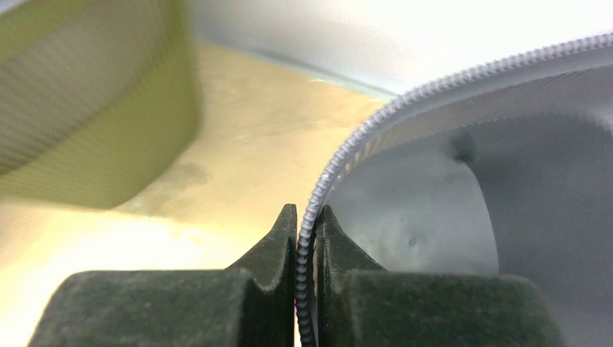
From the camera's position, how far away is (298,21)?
0.417 meters

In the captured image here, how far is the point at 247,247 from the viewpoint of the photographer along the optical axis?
396mm

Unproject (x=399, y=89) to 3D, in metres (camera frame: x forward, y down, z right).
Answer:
(0.492, -0.127, 0.141)

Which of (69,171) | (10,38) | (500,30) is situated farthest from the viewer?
(500,30)

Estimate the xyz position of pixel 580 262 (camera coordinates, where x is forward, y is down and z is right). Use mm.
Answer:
(176, 49, 152)

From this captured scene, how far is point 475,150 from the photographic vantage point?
0.190 metres

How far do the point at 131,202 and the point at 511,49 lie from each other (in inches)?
19.05

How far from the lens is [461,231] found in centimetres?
20.4

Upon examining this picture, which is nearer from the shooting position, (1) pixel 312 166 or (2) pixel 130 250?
(2) pixel 130 250

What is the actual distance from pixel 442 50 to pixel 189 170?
350mm

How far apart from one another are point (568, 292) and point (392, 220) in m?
0.106

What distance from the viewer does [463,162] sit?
198mm

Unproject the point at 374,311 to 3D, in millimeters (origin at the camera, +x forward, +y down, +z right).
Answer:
(32, 14, 7)

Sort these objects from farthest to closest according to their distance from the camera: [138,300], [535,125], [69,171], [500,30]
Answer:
[500,30]
[69,171]
[535,125]
[138,300]

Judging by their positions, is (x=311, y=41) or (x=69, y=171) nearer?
(x=69, y=171)

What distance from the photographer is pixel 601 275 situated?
169 millimetres

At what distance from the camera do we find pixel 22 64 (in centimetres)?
13.3

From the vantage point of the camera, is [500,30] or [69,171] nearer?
[69,171]

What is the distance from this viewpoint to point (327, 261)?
0.270ft

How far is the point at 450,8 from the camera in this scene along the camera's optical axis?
0.349 meters

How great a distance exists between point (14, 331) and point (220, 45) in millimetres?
408

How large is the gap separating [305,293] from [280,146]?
13.62 inches

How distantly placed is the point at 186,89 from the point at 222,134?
11.8 cm
